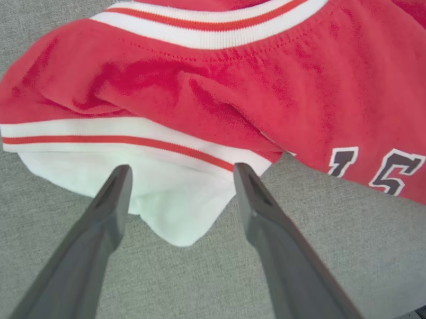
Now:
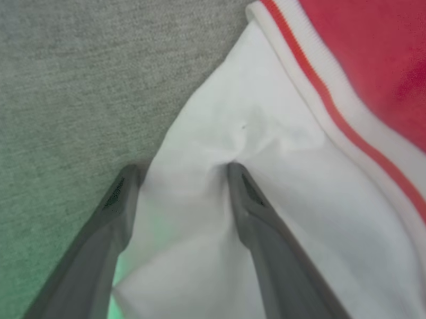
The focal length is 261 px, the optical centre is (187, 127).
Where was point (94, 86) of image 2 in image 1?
out of view
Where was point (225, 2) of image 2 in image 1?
out of view
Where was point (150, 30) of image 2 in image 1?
out of view
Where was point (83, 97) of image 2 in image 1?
out of view
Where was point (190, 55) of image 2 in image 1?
out of view
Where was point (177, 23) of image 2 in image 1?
out of view
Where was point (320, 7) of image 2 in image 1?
out of view
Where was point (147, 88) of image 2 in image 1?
out of view
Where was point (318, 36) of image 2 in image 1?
out of view
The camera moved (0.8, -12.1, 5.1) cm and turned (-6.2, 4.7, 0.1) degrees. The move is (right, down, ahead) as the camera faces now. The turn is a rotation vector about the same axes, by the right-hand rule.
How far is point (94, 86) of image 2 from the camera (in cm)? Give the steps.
Match in image 1: out of view, so can't triangulate
Estimated depth: about 8.6 cm
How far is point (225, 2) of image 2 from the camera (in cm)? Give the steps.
Match in image 1: out of view, so can't triangulate
Estimated depth: about 9.3 cm
